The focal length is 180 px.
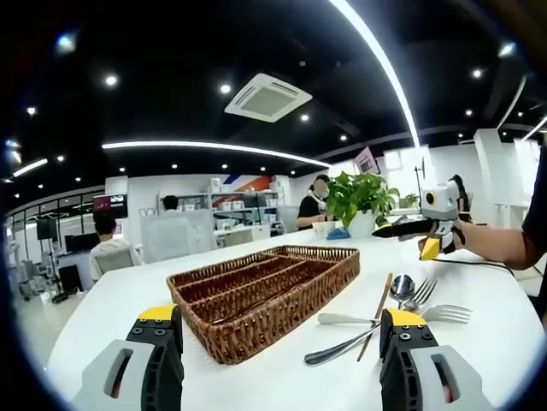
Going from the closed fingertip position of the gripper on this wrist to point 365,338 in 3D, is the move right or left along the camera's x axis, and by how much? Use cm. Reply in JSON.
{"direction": "right", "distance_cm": 8.8}

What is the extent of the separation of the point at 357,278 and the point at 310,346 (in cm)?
21.2

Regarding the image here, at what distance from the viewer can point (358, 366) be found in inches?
4.24

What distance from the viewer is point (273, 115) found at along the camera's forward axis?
2202 mm

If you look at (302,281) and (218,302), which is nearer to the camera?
(218,302)

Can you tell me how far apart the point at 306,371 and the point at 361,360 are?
50 millimetres

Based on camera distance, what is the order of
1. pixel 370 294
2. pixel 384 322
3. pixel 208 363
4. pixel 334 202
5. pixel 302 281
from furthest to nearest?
pixel 334 202 > pixel 302 281 > pixel 370 294 > pixel 208 363 > pixel 384 322

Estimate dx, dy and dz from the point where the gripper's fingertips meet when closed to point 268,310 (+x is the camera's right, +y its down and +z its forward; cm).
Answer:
(-1.2, 4.5, 5.1)

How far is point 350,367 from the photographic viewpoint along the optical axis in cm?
10.8

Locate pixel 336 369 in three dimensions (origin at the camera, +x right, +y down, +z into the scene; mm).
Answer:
(46, 127, 110)

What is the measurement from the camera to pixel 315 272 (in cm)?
34.8

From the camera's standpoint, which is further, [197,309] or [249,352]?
[197,309]

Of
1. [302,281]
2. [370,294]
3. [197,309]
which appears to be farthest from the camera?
[302,281]

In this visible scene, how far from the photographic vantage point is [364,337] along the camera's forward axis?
14.4 centimetres

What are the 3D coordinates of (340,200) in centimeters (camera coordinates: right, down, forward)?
(24.9, -8.4, 75.0)

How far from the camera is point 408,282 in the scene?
232 millimetres

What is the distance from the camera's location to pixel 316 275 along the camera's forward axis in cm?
34.8

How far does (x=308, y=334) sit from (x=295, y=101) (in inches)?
95.27

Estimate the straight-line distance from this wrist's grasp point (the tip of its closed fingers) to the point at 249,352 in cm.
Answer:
9.3

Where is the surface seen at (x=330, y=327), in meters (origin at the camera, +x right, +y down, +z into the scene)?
(0.055, 0.124, 0.177)

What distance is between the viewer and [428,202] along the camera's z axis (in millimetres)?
258

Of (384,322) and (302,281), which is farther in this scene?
(302,281)

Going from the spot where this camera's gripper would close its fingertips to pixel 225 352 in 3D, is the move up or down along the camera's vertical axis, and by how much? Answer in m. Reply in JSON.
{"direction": "down", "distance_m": 0.078}

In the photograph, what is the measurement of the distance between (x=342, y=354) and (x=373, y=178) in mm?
716

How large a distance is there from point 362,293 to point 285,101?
2328 millimetres

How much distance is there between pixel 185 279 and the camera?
0.312 meters

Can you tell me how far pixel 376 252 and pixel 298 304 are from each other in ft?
1.243
